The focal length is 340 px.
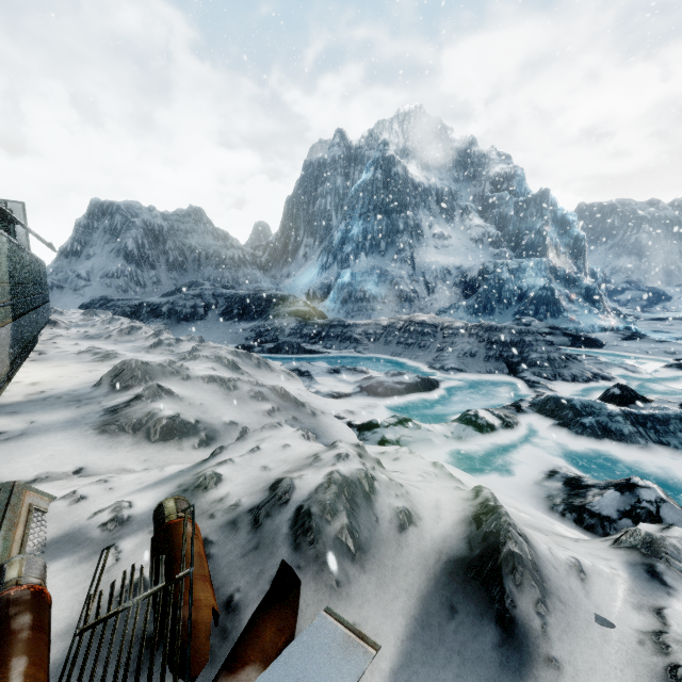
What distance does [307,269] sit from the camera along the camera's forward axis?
1679 inches

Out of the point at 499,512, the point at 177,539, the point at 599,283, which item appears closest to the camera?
the point at 177,539

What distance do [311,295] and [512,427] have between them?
89.6 feet

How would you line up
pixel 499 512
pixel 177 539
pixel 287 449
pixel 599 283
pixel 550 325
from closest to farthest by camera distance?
pixel 177 539
pixel 499 512
pixel 287 449
pixel 550 325
pixel 599 283

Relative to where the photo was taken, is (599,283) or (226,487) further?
(599,283)

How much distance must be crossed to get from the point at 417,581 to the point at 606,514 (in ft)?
9.99

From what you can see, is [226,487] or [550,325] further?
[550,325]

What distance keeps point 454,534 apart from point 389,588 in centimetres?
67

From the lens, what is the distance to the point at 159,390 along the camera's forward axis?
5184mm

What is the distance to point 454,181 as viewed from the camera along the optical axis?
153 feet

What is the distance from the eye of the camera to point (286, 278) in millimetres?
44938

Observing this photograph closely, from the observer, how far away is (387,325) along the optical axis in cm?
1647

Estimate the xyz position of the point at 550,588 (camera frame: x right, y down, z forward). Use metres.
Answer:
(1.30, 1.54, 2.12)

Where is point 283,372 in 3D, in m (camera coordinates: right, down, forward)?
(-1.68, 0.93, 10.07)

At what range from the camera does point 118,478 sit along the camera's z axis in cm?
320

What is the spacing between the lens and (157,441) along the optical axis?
175 inches

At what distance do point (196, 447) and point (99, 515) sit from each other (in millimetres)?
1940

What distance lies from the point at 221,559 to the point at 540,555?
7.01 ft

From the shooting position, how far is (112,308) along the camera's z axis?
2428cm

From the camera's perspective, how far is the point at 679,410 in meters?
6.63

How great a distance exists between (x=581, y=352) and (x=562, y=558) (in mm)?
17211

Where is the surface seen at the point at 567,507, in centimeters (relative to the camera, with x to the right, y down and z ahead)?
(278, 205, 419)

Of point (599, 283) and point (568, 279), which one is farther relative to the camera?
point (599, 283)
